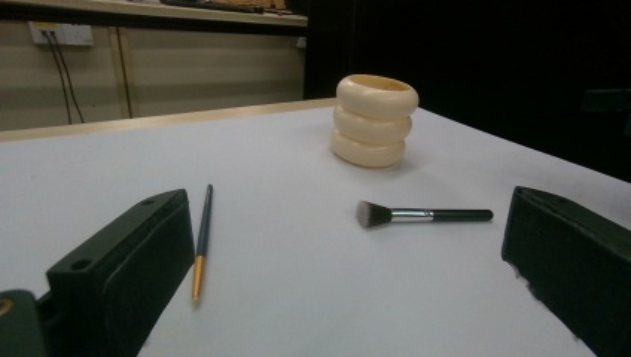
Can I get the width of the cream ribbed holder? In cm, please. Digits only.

9.5

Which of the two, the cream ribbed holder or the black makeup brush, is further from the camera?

cream ribbed holder

